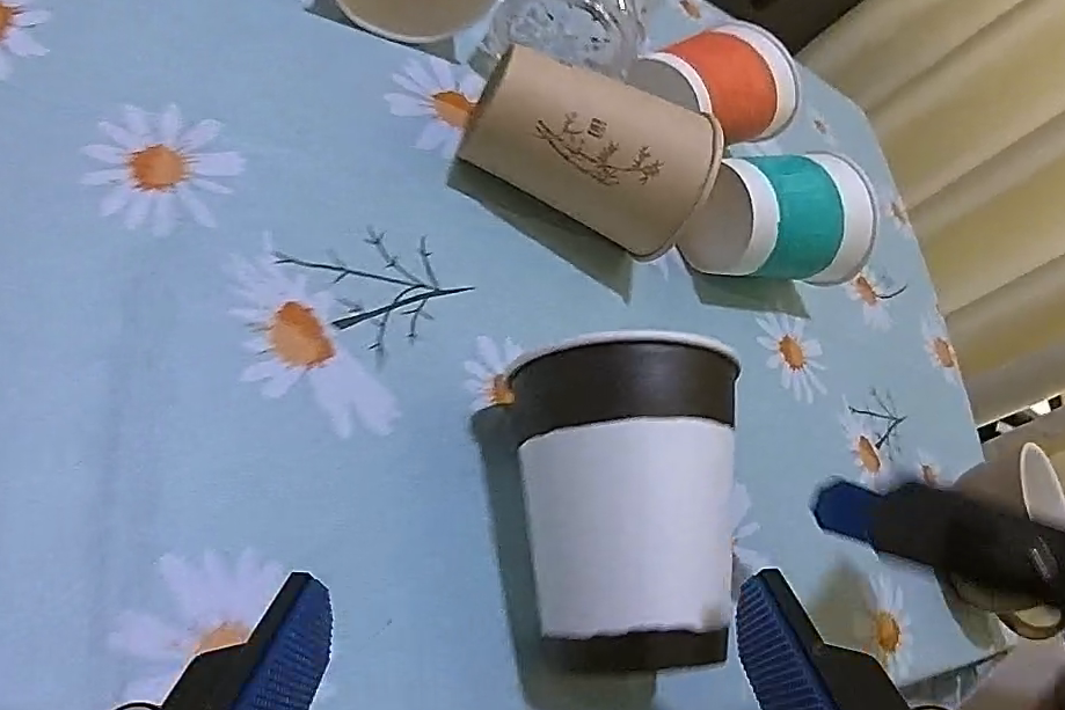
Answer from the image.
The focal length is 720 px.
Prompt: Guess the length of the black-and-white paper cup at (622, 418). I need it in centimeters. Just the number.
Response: 9.1

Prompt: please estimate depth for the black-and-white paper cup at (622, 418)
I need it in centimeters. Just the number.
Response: 18.9

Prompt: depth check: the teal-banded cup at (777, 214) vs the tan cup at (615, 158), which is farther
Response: teal-banded cup

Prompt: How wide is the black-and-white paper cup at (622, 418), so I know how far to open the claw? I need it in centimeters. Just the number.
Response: 5.8

